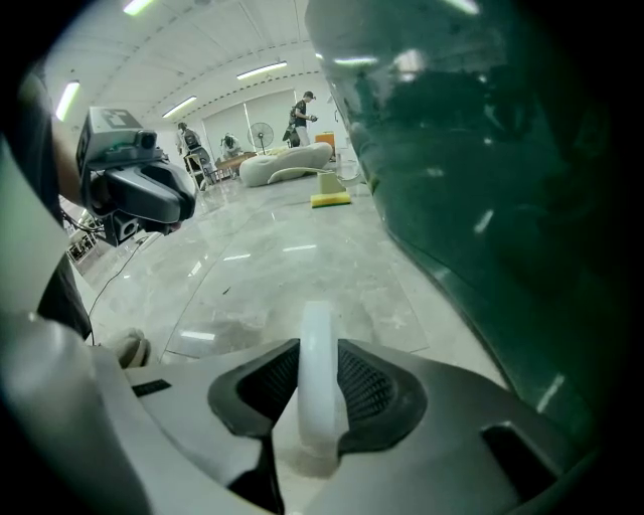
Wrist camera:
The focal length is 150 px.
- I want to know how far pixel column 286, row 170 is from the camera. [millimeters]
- Its depth is about 557 millimeters.
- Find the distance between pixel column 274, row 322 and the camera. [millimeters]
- 200 millimeters or so.
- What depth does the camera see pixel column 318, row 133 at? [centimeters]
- Roughly 379.9 centimeters.
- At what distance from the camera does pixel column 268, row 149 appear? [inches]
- Roughly 161.2 inches from the viewpoint.
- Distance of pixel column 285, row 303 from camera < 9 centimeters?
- no
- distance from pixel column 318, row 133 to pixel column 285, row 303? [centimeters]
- It comes to 531.5 centimeters.
